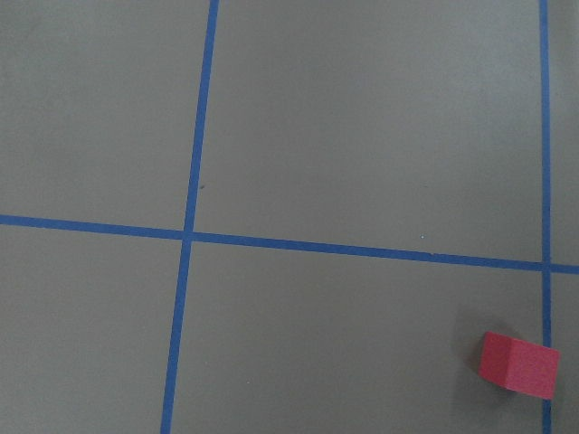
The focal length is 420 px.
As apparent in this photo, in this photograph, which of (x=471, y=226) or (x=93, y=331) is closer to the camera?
(x=93, y=331)

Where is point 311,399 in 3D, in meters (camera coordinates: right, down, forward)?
(0.023, 0.188, 0.438)

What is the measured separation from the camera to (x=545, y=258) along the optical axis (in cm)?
47.6

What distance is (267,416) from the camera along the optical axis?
0.43 meters

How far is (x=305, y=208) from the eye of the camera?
464 mm

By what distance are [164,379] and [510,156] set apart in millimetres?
456

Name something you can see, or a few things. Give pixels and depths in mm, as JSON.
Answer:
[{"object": "block", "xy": [518, 363], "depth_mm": 409}]

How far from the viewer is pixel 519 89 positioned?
501 millimetres

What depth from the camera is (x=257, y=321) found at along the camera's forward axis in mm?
444

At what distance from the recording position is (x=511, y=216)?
0.48 metres

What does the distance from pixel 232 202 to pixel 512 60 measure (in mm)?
376

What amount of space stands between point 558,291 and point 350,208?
254 millimetres

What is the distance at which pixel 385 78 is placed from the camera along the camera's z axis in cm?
49.0

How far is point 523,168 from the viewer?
19.21 inches

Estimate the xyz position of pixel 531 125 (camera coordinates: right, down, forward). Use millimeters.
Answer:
(286, -111, 496)

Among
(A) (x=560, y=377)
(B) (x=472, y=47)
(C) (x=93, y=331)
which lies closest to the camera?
(C) (x=93, y=331)

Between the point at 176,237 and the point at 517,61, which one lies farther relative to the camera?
the point at 517,61

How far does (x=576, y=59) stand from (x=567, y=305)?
0.980 ft
